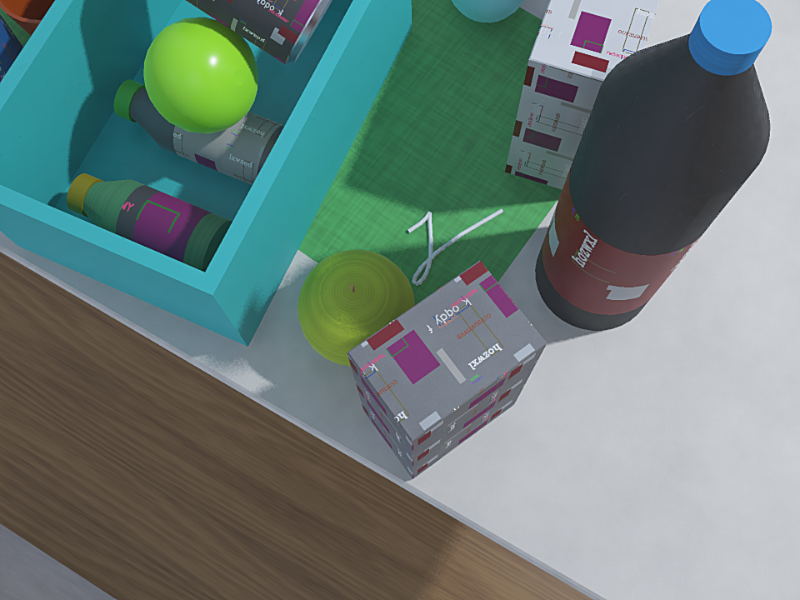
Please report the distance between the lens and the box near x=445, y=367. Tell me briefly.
Around 47.3 cm.
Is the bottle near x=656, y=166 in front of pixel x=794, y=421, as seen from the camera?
yes
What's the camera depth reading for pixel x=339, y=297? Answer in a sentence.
It's 58.3 cm away.
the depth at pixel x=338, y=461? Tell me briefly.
146.6 cm.
